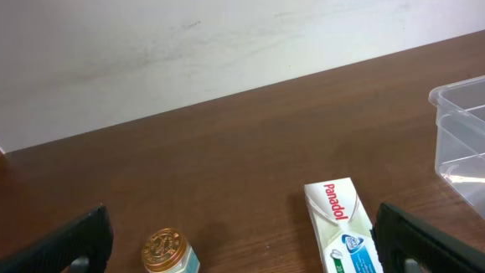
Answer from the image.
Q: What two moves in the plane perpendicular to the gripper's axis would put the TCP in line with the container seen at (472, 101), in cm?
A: 23.4 cm right, 3.0 cm down.
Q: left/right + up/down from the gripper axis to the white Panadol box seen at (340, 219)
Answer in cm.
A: 8.8 cm right, 11.8 cm down.
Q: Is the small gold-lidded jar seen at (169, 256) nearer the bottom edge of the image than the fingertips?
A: Yes.
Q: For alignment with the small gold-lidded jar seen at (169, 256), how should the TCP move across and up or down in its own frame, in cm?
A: 6.4 cm left, 13.1 cm down.
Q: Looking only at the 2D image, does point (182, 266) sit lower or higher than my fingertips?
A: Lower.
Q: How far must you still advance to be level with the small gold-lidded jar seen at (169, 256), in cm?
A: 8.6 cm.
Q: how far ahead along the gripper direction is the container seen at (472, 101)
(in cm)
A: 18.8 cm.
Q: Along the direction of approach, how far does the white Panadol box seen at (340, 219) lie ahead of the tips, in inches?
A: 4.5 in.
